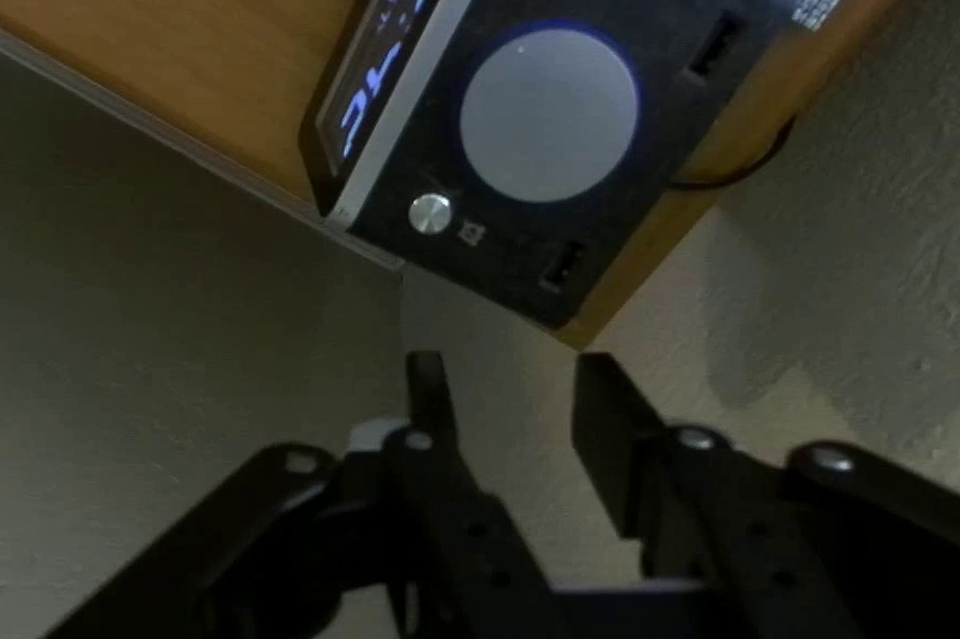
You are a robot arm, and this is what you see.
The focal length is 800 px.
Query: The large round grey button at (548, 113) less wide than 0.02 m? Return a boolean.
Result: False
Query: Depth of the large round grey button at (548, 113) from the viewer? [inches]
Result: About 7.0 in
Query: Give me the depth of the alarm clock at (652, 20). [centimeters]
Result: About 17.1 cm
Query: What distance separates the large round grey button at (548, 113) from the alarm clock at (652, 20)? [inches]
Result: About 1.1 in
